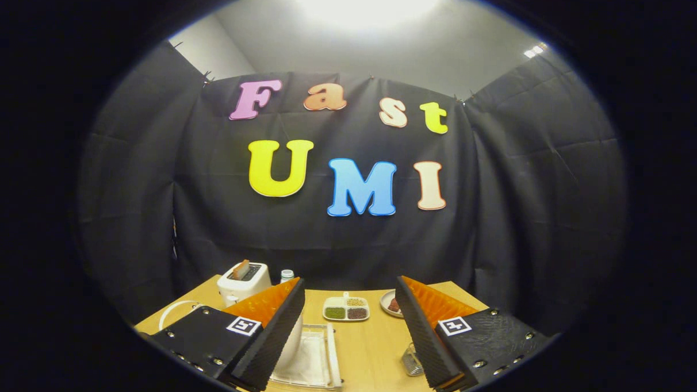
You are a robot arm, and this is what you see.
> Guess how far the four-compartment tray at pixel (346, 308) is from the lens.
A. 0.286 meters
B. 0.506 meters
B.
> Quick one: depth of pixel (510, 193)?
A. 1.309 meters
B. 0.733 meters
B.
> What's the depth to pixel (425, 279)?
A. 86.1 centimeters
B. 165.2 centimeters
A.
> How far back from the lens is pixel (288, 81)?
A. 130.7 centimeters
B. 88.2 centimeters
B.
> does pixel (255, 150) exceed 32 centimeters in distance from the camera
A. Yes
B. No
A.
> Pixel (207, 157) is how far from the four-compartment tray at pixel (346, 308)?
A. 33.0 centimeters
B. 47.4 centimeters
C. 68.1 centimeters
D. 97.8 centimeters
D.
